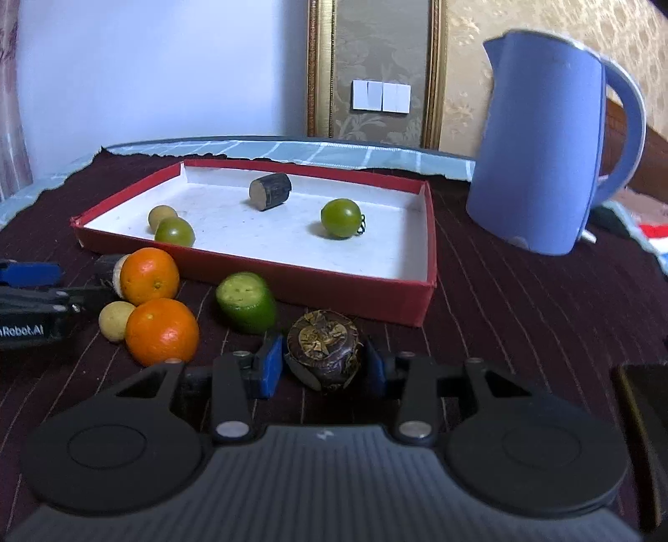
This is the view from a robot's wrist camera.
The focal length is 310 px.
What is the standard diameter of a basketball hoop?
18 inches (about 46 cm)
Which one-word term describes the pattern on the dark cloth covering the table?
Striped
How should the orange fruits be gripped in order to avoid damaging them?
Gently, without squeezing
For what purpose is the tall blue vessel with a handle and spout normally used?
Boiling and pouring water
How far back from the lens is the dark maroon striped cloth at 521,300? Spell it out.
Twenty centimetres.
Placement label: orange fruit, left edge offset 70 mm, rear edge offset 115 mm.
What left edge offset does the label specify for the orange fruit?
The label specifies a left edge offset of 70 mm.
